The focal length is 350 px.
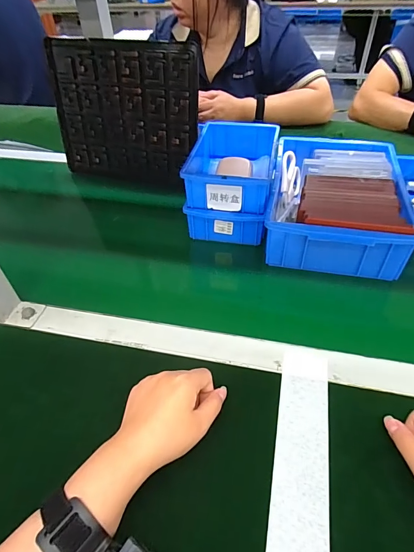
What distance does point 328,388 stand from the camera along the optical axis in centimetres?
38.6

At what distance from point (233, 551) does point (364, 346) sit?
1.189 ft

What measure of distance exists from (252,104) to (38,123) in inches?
25.05

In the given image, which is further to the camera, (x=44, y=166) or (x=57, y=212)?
(x=57, y=212)

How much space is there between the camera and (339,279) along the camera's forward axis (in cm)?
55.6

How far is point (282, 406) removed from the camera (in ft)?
1.229

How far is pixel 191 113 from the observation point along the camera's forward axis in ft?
2.077

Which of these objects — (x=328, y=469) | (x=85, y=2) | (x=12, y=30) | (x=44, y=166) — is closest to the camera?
(x=328, y=469)

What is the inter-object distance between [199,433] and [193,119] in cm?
53.7

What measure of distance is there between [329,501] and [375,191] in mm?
428

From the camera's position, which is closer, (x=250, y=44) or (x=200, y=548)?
(x=200, y=548)

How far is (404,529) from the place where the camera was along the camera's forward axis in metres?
0.290

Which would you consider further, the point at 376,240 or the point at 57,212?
the point at 57,212

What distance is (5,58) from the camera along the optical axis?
45.88 inches

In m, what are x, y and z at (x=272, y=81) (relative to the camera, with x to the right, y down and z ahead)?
(0.171, -0.504, 0.896)

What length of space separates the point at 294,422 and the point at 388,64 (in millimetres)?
947

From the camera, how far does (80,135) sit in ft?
2.380

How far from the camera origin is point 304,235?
0.483 m

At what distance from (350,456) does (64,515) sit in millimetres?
255

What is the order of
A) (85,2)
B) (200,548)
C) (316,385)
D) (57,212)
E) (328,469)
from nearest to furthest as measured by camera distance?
1. (200,548)
2. (328,469)
3. (316,385)
4. (85,2)
5. (57,212)

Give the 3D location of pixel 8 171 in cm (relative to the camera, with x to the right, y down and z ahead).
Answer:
(-95.0, -49.8, 165.5)

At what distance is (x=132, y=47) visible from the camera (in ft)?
1.978

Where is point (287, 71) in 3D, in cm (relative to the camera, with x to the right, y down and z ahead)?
(20.4, -51.4, 87.1)
